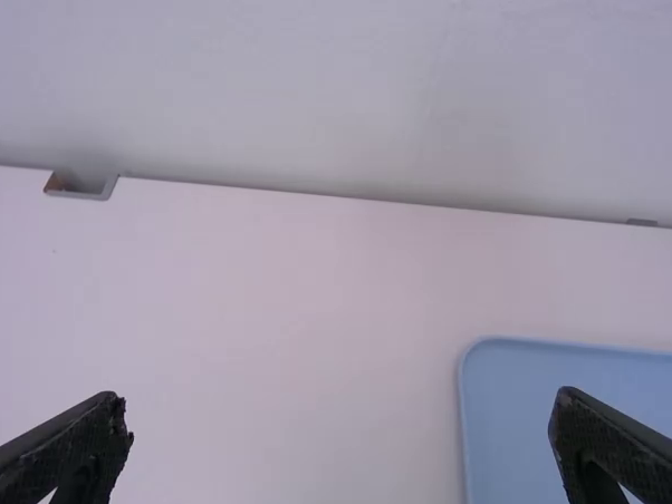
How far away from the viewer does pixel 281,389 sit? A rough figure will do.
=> 33 cm
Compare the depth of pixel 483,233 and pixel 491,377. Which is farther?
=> pixel 483,233
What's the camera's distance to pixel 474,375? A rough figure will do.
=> 34 cm
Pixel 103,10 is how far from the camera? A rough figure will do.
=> 33 cm
